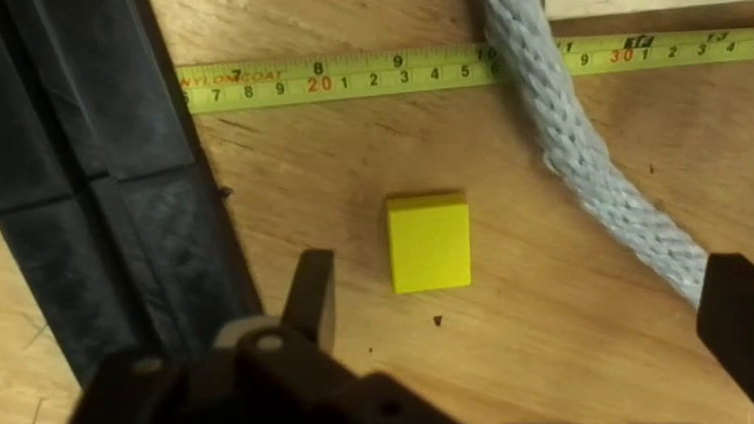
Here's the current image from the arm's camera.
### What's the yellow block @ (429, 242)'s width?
2.8 cm

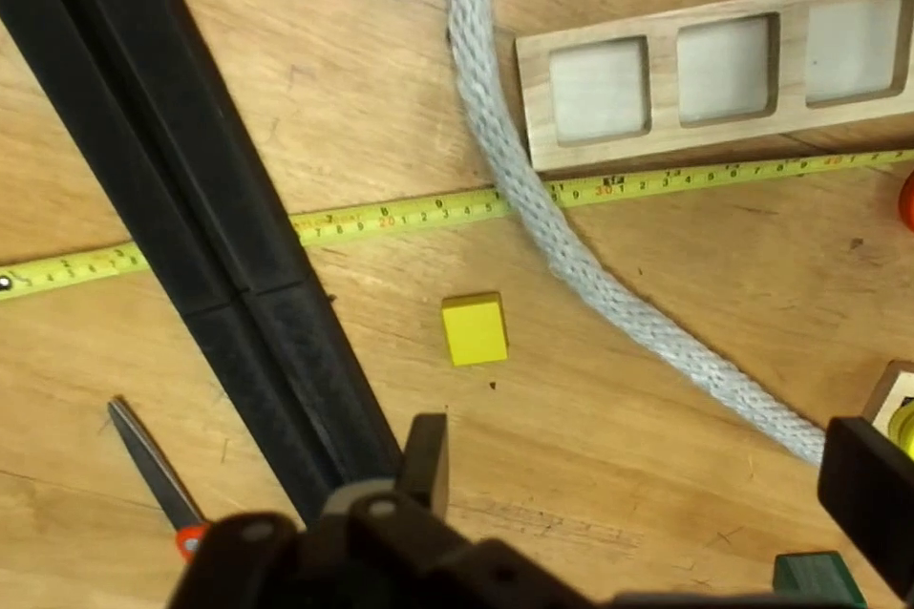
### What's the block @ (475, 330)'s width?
3.0 cm

